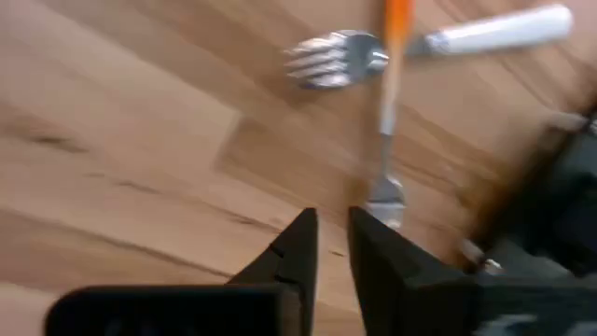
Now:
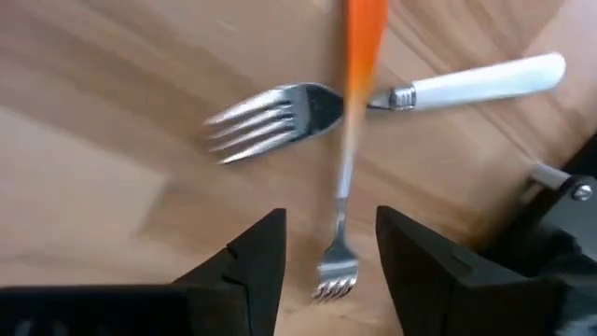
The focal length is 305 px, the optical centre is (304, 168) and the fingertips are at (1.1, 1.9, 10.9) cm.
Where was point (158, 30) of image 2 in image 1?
out of view
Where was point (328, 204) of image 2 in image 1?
[373, 145]
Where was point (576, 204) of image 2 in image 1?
[595, 143]
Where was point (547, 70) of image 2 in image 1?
[555, 20]
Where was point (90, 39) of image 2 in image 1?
out of view
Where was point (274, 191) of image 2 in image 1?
[329, 130]
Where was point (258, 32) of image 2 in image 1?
out of view
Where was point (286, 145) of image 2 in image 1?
[343, 85]
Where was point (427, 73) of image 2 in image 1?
[448, 21]
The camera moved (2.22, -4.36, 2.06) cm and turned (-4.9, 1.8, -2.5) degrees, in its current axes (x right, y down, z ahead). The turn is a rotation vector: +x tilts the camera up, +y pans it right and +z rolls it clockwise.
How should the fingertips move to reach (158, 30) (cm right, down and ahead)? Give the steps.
Same point in image 1: out of view, so can't triangulate
Depth by eye ≈ 10.0 cm
Right of the camera = (x − centre x) × depth ÷ focal length = (158 − 304) × 10.0 ÷ 305 = -4.8 cm
Down from the camera = (y − centre y) × depth ÷ focal length = (30 − 168) × 10.0 ÷ 305 = -4.5 cm
Offset = (right, down, depth) − fingertips = (-4.8, -4.5, 10.0) − (1.1, 1.9, 10.9) = (-5.9, -6.4, -0.9) cm
Between the fingers? no
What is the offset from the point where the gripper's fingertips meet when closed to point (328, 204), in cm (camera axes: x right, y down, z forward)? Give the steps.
Same point in image 1: (373, 145)
Lens distortion: small
With the camera's turn undone = (373, 145) rotated by (4.9, -1.8, 2.5) degrees = (365, 122)
Parallax in y = 122 − 204 = -82 px
Pixels from centre = 122 − 168 = -46 px
Depth = (focal length × move down − pixels from centre × move ahead) ÷ parallax = (305 × (-4.36) − (-46) × 2.06) ÷ (-82) = (-1329.8 − (-94.76)) ÷ (-82) = -1235.04 ÷ (-82) = 15.1 cm
Right of the camera = (x − centre x) × depth ÷ focal length = (328 − 304) × 15.1 ÷ 305 = 1.2 cm
Down from the camera = (y − centre y) × depth ÷ focal length = (204 − 168) × 15.1 ÷ 305 = 1.8 cm
Offset = (right, down, depth) − fingertips = (1.2, 1.8, 15.1) − (1.1, 1.9, 10.9) = (0.1, -0.1, 4.2) cm
Between the fingers? no
